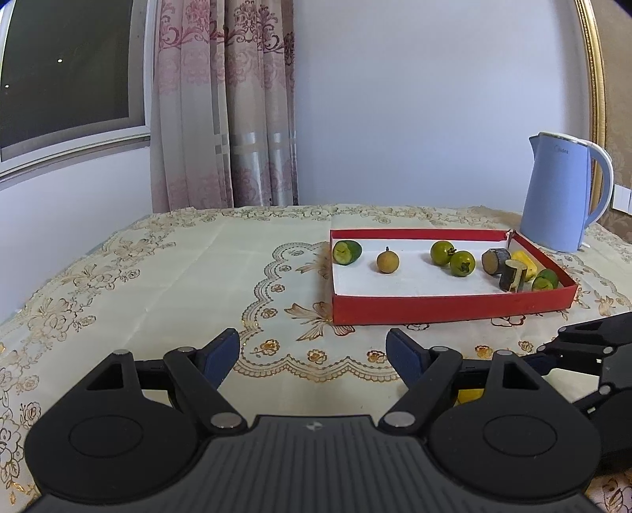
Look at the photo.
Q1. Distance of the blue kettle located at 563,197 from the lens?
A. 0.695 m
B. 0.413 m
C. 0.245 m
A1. B

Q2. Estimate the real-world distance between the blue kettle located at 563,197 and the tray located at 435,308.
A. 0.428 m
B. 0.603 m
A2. A

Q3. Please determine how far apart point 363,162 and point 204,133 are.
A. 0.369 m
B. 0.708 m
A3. B

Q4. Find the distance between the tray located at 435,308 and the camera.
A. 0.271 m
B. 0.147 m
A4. A

